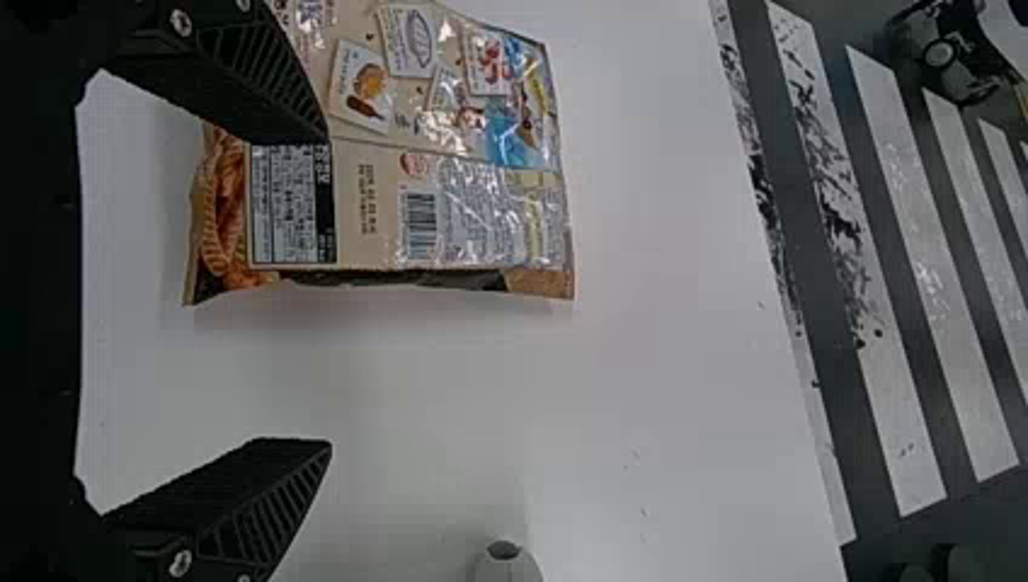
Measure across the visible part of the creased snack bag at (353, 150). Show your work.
Actual size ≈ 19.5 cm
Opposite edges: (204, 153), (558, 146)
Apparent size = sqrt((558 - 204)^2 + (153 - 146)^2) = 354 px
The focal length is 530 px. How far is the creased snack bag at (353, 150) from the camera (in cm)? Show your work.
Distance from the camera = focal length * actual size / apparent size = 530 * 19.5 / 354 = 29.2 cm
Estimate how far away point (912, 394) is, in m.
2.183
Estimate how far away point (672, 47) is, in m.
0.512
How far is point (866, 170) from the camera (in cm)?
252.5
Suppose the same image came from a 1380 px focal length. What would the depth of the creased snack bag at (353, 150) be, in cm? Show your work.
Distance from the camera = focal length * actual size / apparent size = 1380 * 19.5 / 354 = 76.0 cm
